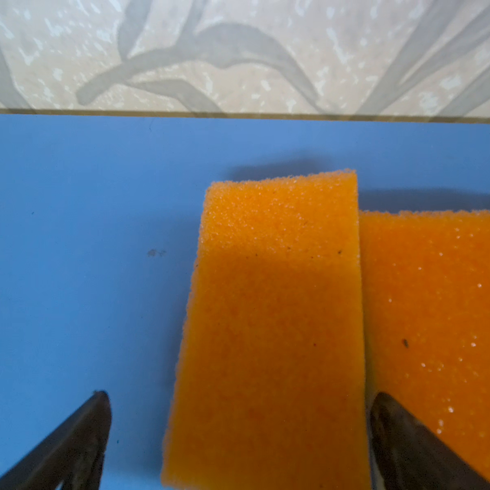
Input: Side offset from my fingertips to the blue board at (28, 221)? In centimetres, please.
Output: 12.5 centimetres left.
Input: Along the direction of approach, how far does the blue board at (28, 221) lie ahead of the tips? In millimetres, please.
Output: 87 millimetres.
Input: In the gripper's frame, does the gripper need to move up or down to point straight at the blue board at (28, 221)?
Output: Up.
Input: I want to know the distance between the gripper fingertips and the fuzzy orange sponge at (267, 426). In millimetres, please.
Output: 11 millimetres.
